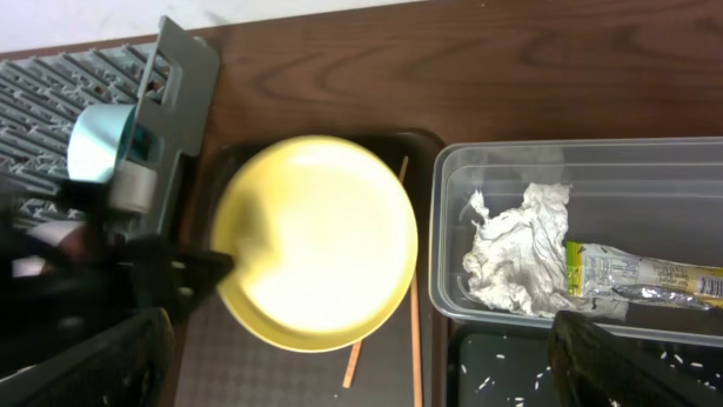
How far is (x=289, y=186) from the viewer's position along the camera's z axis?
0.375 meters

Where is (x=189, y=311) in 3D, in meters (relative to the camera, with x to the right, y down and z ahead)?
(-0.128, 0.080, 0.281)

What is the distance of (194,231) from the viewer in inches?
18.01

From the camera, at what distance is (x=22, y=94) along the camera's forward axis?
0.582 m

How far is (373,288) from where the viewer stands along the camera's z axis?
35.6 cm

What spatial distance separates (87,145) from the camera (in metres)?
0.379

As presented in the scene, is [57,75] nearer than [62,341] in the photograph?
No

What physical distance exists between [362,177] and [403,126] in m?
0.102

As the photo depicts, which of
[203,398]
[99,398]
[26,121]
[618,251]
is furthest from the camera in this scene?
[26,121]

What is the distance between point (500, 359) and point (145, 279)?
0.292m

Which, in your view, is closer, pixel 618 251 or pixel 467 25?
pixel 618 251

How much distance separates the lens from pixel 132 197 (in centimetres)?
28.4

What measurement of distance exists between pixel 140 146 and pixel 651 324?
0.517 metres

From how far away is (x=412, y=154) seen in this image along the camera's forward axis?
41.4cm

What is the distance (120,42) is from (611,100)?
69.2cm

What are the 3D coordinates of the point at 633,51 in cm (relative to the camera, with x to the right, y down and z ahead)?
(27.6, -15.5, 38.9)

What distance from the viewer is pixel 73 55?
0.493 meters

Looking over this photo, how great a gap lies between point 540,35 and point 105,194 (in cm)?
44.7

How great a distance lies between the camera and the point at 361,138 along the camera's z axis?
43.7 cm

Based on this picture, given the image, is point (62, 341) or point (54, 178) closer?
point (62, 341)

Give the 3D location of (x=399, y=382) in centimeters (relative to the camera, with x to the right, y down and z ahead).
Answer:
(3.5, 16.5, 35.1)

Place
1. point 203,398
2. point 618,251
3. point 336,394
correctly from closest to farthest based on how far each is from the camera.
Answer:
point 618,251 < point 336,394 < point 203,398

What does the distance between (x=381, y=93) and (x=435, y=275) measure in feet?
0.839
